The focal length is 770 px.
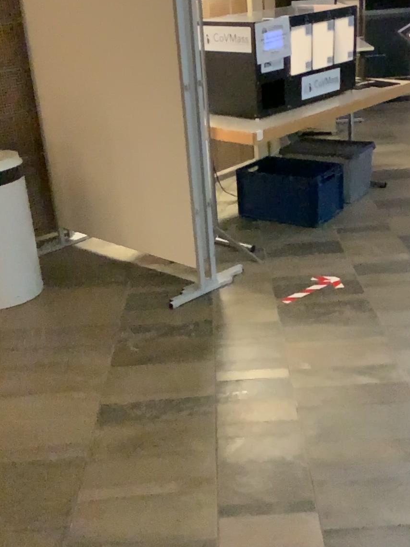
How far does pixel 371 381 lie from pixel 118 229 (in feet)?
5.94

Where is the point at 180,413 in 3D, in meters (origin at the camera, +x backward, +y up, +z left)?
(-2.90, -0.53, 0.09)

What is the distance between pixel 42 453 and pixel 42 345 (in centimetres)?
87

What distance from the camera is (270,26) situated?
437 cm

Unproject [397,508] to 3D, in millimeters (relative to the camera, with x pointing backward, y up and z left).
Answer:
(-2298, -705, -578)

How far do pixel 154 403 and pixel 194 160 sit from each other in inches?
49.4

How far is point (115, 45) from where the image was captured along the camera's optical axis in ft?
12.2

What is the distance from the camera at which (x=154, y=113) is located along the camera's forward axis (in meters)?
3.73

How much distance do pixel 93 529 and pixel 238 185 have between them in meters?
3.00

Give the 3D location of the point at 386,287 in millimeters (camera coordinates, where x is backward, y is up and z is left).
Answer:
(-3803, -68, -906)

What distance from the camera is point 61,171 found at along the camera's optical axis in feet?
14.8

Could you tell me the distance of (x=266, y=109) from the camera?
14.4 ft

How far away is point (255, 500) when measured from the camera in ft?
7.85

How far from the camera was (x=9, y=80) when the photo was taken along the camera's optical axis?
443cm

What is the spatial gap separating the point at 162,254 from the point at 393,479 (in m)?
1.99

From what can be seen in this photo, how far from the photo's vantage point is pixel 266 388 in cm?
301

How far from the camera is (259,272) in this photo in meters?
4.13
